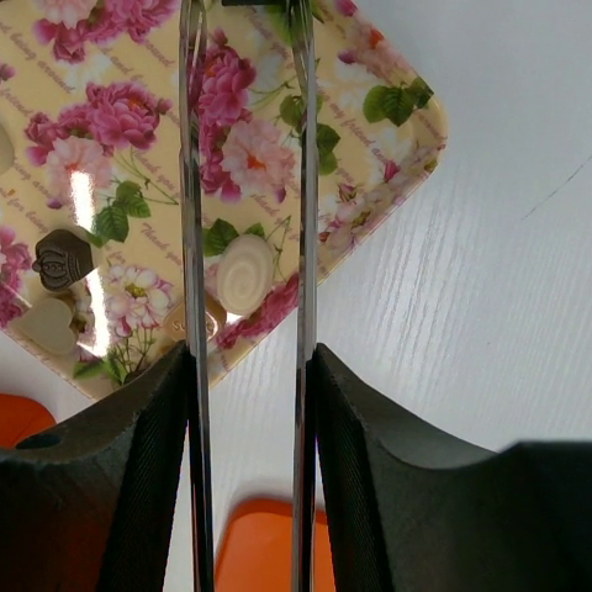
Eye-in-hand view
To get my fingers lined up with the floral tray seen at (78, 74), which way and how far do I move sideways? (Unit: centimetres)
Probably 7.5 cm to the left.
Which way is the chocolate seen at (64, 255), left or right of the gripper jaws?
For the chocolate seen at (64, 255), it's left.
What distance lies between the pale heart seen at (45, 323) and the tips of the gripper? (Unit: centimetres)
That's about 13.2 cm.
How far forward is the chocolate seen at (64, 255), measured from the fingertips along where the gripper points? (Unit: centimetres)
Approximately 7.2 cm.
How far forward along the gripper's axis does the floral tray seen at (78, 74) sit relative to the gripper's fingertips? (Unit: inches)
Looks like 4.8 in.
